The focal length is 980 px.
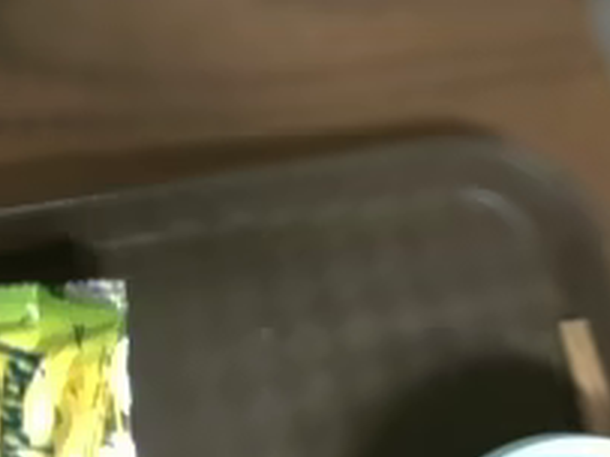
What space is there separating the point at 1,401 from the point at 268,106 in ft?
0.43

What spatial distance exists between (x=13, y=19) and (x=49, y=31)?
1.2 centimetres

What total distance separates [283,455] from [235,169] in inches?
3.49

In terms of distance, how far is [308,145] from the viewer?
12.70 inches

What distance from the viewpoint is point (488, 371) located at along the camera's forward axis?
1.041 feet

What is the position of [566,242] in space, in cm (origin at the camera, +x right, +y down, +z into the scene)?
(9.0, 0.5, 34.1)

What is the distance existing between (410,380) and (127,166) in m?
0.11

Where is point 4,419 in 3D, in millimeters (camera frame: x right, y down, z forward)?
(-76, 48, 242)

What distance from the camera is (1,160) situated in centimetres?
29.0

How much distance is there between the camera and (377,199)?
322 millimetres

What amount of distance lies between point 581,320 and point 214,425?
13.2cm

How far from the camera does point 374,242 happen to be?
0.32 m

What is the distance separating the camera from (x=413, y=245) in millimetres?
323

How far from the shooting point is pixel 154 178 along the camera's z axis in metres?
0.30

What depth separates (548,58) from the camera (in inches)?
14.35

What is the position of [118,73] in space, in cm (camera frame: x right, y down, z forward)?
(-5.9, -4.9, 31.2)

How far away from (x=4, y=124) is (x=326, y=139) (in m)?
0.10

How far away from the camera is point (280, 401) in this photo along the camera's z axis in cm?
29.3
